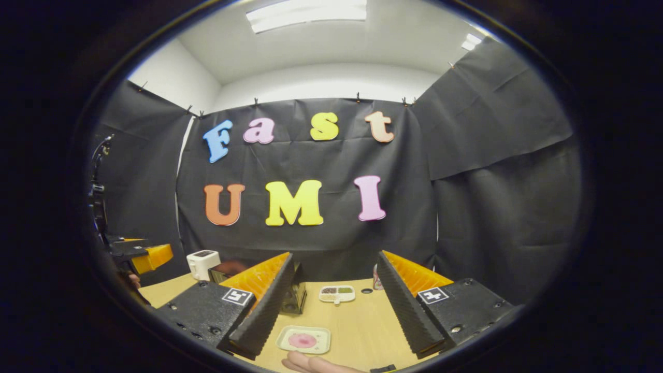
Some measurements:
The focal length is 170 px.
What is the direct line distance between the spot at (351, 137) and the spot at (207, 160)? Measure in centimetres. The spot at (351, 137) and the spot at (207, 160) are 105.7 centimetres apart.
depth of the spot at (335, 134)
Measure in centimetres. The distance from the camera to the spot at (335, 134) is 105.2 centimetres.
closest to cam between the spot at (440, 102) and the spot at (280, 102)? Of the spot at (440, 102) and the spot at (280, 102), the camera is closer to the spot at (440, 102).
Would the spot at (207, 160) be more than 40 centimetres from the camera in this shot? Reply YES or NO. YES
